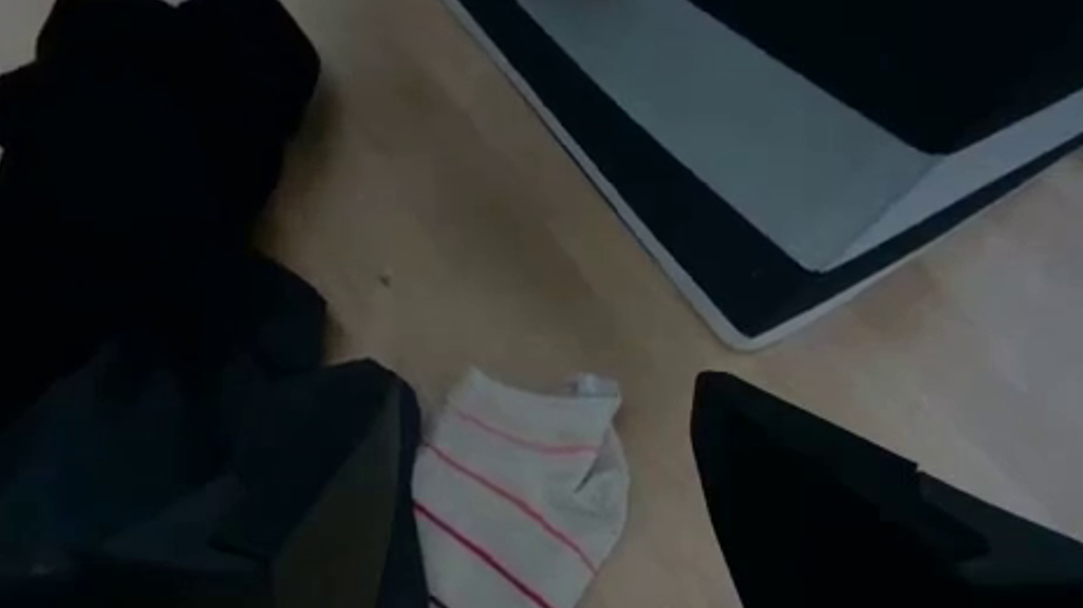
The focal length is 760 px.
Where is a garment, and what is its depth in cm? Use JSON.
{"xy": [522, 471], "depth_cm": 26.8}
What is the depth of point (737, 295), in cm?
26.9
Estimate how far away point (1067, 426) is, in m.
0.294
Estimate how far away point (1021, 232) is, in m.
0.338
